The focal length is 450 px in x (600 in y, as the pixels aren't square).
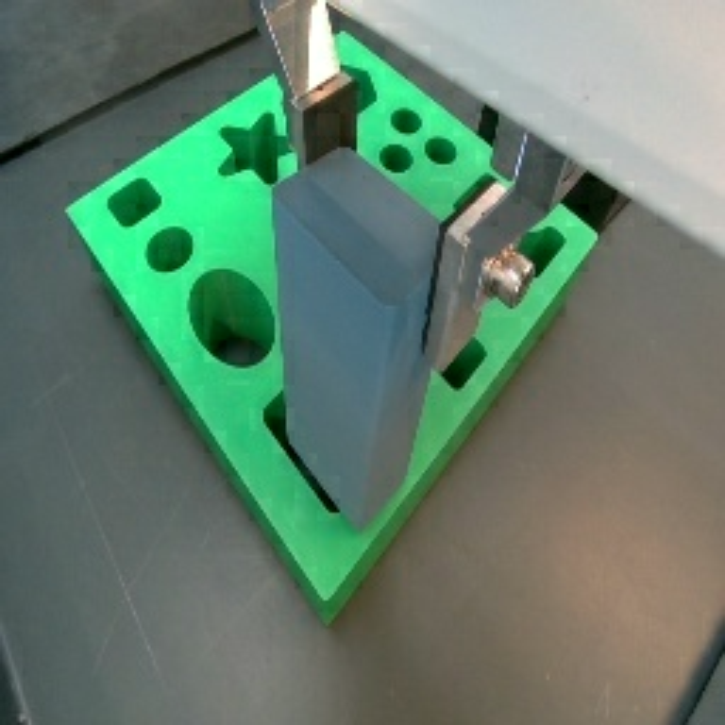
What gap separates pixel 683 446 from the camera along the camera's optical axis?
26.8cm

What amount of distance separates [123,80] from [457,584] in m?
0.395

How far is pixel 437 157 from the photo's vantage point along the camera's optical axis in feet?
1.019

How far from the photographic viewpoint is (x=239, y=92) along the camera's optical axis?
1.288 feet

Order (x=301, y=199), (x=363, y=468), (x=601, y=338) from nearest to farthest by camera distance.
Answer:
(x=301, y=199)
(x=363, y=468)
(x=601, y=338)

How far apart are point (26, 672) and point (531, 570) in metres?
0.249

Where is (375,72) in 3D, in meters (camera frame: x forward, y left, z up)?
(0.328, -0.016, 0.164)

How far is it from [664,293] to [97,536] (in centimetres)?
38.5

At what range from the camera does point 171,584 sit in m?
0.224

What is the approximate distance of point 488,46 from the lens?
2.80 inches

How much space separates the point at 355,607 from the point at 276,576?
0.042m

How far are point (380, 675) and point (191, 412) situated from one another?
0.139 metres

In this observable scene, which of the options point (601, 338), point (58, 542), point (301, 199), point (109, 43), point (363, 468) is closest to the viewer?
point (301, 199)

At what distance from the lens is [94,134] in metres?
0.362

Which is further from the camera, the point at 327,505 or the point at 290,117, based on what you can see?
the point at 327,505

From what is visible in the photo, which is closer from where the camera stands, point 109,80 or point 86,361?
point 86,361

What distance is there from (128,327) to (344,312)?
21.6 cm

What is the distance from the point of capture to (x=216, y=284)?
252 mm

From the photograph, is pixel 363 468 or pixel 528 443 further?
pixel 528 443

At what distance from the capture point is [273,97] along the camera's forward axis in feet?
1.019

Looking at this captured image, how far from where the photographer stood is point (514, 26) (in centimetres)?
6.7

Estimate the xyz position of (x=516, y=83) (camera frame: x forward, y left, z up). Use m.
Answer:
(0.070, -0.026, 0.034)

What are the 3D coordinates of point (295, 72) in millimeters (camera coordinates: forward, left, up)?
(125, 16, 62)
